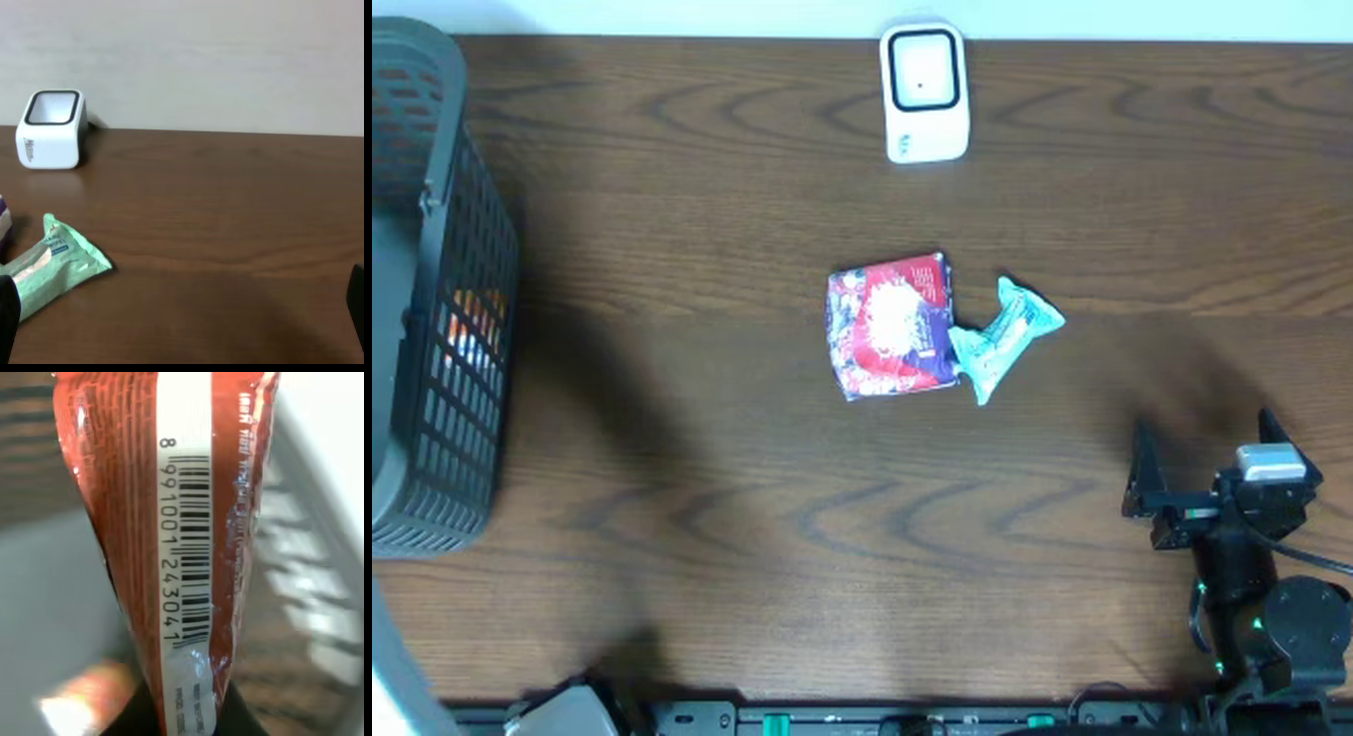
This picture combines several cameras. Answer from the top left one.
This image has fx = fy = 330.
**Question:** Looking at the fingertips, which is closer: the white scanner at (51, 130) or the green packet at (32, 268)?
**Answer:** The green packet

